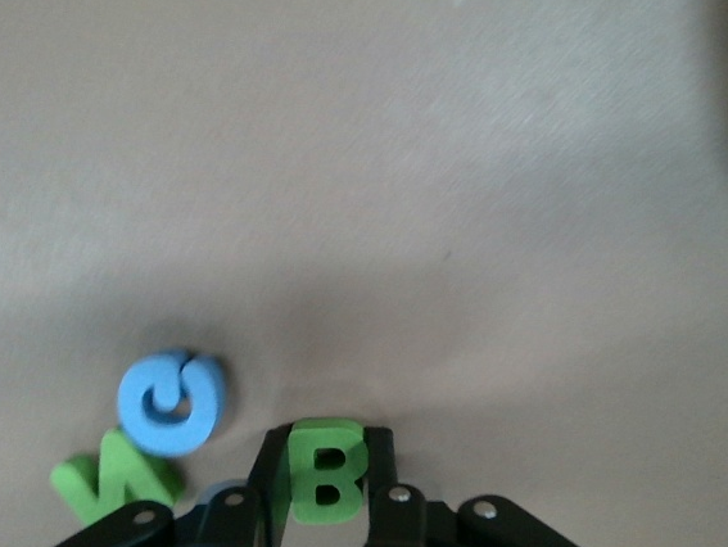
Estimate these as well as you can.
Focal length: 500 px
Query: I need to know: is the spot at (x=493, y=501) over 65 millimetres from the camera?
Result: yes
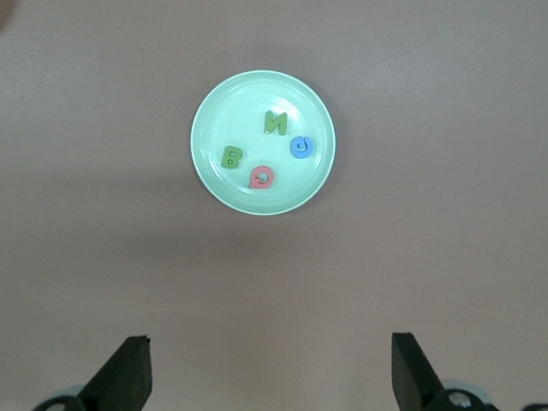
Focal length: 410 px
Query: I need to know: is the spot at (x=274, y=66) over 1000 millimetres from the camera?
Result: no
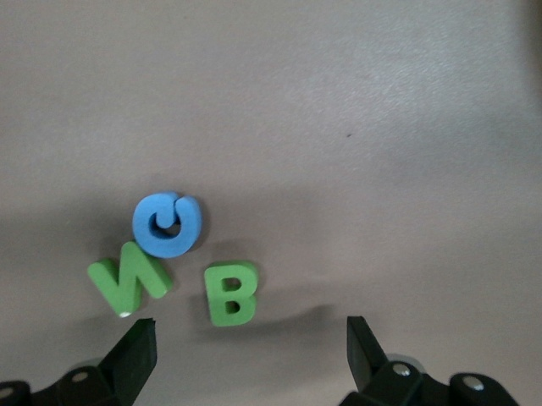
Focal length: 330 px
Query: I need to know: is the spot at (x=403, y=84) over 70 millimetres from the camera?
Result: yes
